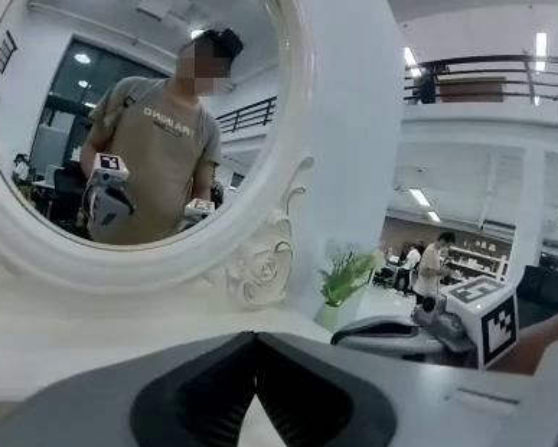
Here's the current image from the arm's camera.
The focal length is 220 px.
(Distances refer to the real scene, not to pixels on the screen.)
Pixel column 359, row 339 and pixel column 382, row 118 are 748 millimetres apart.
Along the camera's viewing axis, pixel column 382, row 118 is 694 millimetres out.
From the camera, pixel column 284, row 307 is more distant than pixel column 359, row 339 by 287 millimetres.
